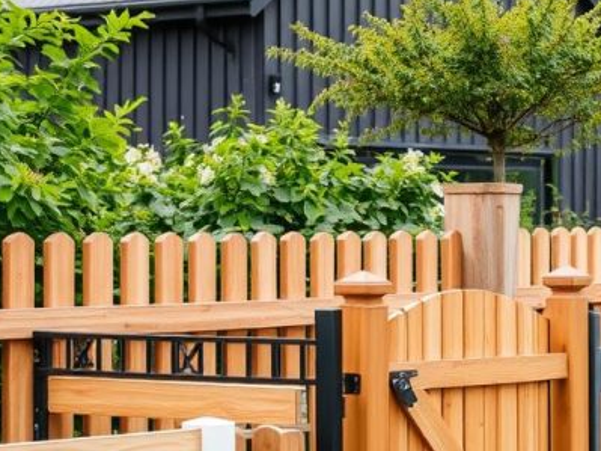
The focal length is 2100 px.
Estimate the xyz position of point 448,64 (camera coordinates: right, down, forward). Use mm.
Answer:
(744, -813, 10606)

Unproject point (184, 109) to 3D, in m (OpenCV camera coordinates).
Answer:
(-1.10, -1.11, 20.23)

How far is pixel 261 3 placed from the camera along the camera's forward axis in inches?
768

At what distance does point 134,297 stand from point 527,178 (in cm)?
1480

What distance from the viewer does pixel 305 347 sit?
654cm

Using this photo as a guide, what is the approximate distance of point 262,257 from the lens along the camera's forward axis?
7523 mm

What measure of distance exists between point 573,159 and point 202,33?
5.51m

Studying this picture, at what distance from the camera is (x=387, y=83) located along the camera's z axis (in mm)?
10976

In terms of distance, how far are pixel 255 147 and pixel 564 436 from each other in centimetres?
220

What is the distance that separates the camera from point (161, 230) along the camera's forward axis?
9.21m

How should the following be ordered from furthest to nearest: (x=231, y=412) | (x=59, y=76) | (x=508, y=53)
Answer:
1. (x=508, y=53)
2. (x=59, y=76)
3. (x=231, y=412)

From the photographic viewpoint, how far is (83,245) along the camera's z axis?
23.2 feet

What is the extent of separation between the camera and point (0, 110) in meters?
7.33

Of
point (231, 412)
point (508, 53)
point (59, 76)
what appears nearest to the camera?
point (231, 412)

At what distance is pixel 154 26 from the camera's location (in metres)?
20.2

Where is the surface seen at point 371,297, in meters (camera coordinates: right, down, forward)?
(0.22, 0.22, 6.43)

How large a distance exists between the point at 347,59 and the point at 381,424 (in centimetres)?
511

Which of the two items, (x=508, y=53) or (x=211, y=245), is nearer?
(x=211, y=245)

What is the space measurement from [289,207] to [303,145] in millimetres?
298

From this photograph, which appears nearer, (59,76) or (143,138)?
(59,76)

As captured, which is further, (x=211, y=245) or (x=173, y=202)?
(x=173, y=202)

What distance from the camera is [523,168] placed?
2136 cm

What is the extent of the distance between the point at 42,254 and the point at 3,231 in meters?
0.23
